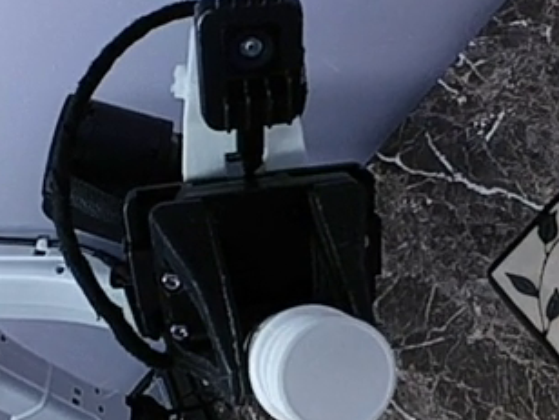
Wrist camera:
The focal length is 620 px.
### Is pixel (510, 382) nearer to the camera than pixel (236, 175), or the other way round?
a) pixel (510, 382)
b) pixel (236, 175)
b

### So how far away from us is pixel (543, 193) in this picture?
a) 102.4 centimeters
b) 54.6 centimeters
b

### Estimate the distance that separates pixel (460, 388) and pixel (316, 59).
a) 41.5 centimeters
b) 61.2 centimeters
a

